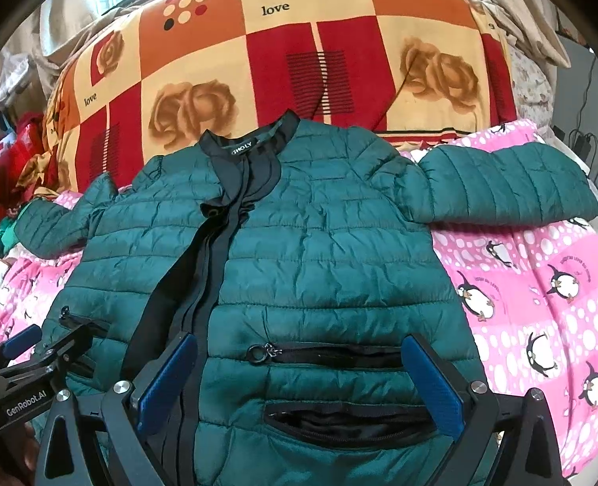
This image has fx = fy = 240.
Is it the case that the point at column 455, row 187 lies farther from the camera than the point at column 233, row 343?
Answer:
yes
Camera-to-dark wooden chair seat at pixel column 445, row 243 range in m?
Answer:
This image doesn't seem to have a dark wooden chair seat in it.
Where in the image can you see the checked quilt?
Answer:
column 293, row 63
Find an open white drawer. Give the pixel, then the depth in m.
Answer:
No open white drawer in view, so I can't say.
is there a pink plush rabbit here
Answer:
no
